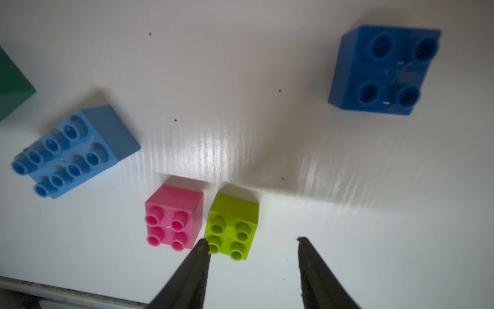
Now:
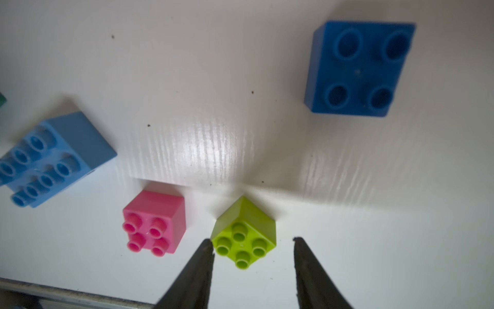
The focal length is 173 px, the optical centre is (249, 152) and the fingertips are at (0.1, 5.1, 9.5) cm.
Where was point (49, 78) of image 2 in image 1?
[83, 71]
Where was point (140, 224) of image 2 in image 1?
[161, 218]
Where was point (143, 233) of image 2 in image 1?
[163, 227]
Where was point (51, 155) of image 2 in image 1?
[80, 145]
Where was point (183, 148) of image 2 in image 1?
[207, 143]
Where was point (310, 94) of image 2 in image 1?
[339, 93]
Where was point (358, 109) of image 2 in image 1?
[386, 107]
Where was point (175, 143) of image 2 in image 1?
[200, 138]
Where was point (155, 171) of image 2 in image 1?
[177, 166]
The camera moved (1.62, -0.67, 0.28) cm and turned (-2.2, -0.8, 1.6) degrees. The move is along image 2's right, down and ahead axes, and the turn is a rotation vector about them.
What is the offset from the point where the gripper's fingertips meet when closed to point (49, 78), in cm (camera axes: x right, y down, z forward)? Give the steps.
Same point in image 1: (83, 71)
Lens distortion: small
Corrected for the turn = (83, 71) rotated by (2.2, 0.8, -1.6) degrees = (82, 69)
Shift in x = 82 - 49 = 33 px
Pixels from centre = 82 - 249 = -167 px
Depth = (focal length × move right - pixels from centre × move ahead) / shift = (173 × 1.62 - (-167) × 0.28) / 33 = (280.26 - (-46.76)) / 33 = 327.02 / 33 = 9.9 cm
Right of the camera ≈ -11.5 cm
Down from the camera ≈ -3.9 cm
Offset = (right, down, depth) - fingertips = (-11.5, -3.9, 9.9) - (0.1, 5.1, 9.5) = (-11.6, -9.0, 0.4) cm
If I closed now, would that point be between the fingertips? no
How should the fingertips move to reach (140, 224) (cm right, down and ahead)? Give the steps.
Same point in image 1: (161, 218)
Lens distortion: small
Corrected for the turn = (161, 218) rotated by (2.2, 0.8, -1.6) degrees = (167, 212)
Shift in x = 167 - 140 = 27 px
Pixels from centre = 167 - 249 = -82 px
Depth = (focal length × move right - pixels from centre × move ahead) / shift = (173 × 1.62 - (-82) × 0.28) / 27 = (280.26 - (-22.96)) / 27 = 303.22 / 27 = 11.2 cm
Right of the camera ≈ -7.1 cm
Down from the camera ≈ 4.4 cm
Offset = (right, down, depth) - fingertips = (-7.1, 4.4, 11.2) - (0.1, 5.1, 9.5) = (-7.2, -0.7, 1.7) cm
If I closed now, would that point be between the fingertips? no
